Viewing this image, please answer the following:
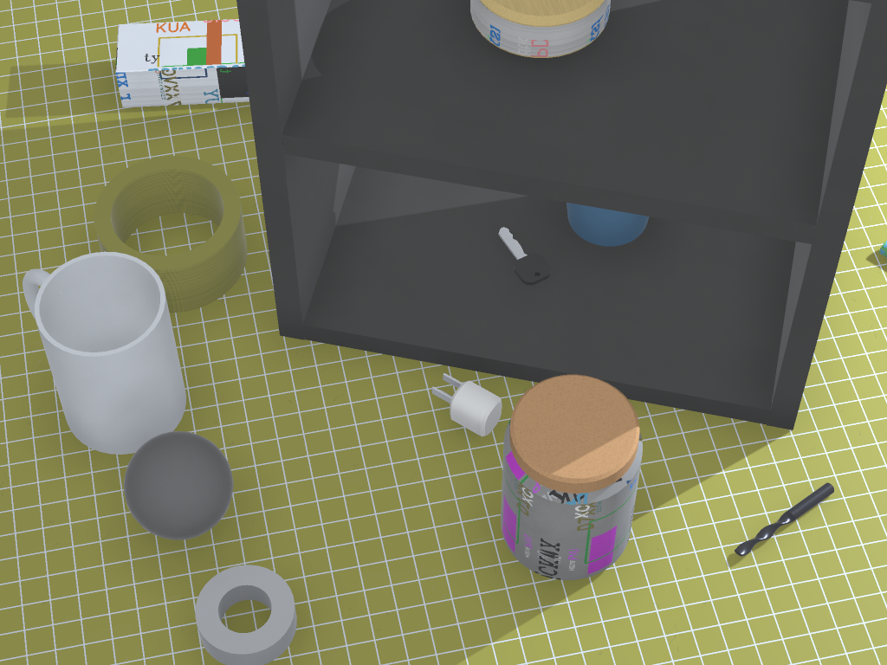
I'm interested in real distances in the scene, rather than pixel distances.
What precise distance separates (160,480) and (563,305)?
0.301 m

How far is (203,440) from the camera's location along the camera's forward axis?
3.777ft

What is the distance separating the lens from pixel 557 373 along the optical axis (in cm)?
122.8

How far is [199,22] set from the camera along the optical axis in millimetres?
1382

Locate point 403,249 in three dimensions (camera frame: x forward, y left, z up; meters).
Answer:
(1.285, 0.027, 0.056)

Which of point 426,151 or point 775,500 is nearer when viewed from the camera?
point 426,151

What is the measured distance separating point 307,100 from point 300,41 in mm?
35

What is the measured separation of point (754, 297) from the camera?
126.0cm

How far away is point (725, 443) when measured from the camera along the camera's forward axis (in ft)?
3.981

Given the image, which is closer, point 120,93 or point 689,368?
point 689,368

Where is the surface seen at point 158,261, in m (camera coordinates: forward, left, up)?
(1.241, 0.187, 0.047)

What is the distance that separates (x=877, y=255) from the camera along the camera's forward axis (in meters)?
1.302

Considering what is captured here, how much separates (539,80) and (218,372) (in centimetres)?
30.0

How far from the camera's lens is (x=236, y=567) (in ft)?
3.743

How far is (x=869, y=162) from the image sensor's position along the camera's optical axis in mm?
1352

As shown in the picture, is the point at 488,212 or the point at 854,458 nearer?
the point at 854,458

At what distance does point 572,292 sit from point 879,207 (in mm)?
237
